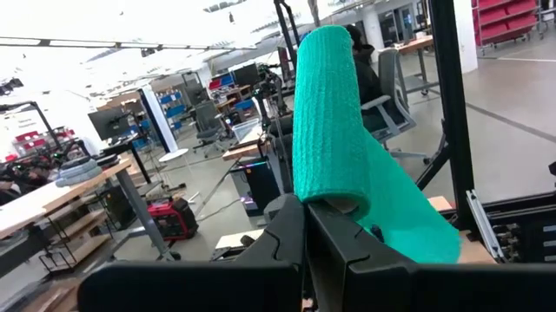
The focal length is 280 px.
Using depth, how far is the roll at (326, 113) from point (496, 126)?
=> 3.44 m
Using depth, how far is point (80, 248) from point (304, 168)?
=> 2.77 m
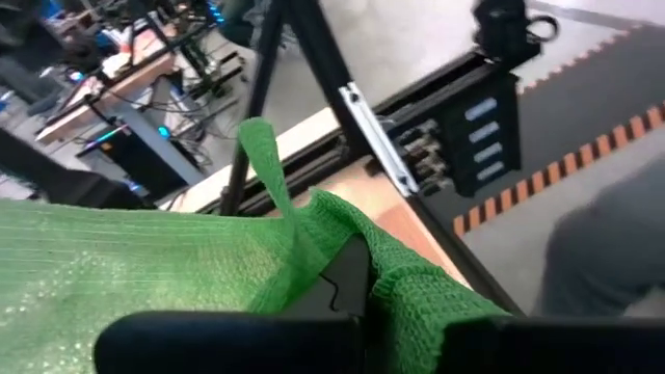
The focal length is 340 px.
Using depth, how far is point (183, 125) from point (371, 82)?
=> 1.45 m
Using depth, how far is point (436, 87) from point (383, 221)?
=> 0.24 m
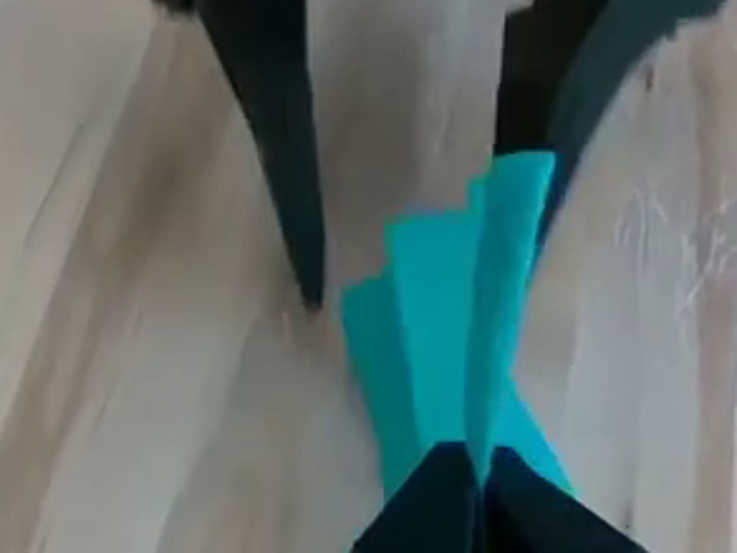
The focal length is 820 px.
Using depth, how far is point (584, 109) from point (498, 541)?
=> 0.12 m
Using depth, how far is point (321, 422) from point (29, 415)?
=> 0.07 m
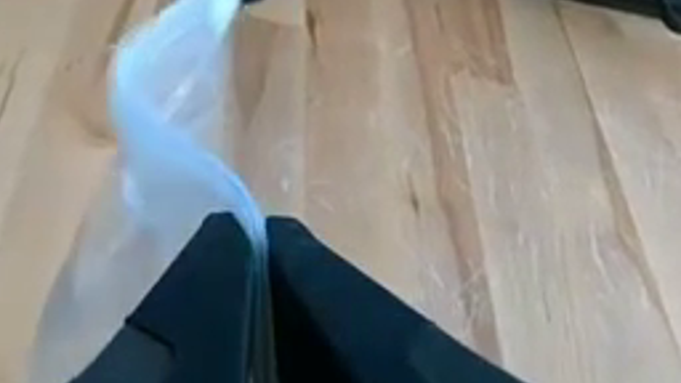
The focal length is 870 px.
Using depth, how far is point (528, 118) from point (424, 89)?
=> 0.06 m
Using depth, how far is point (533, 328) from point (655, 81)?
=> 0.24 m
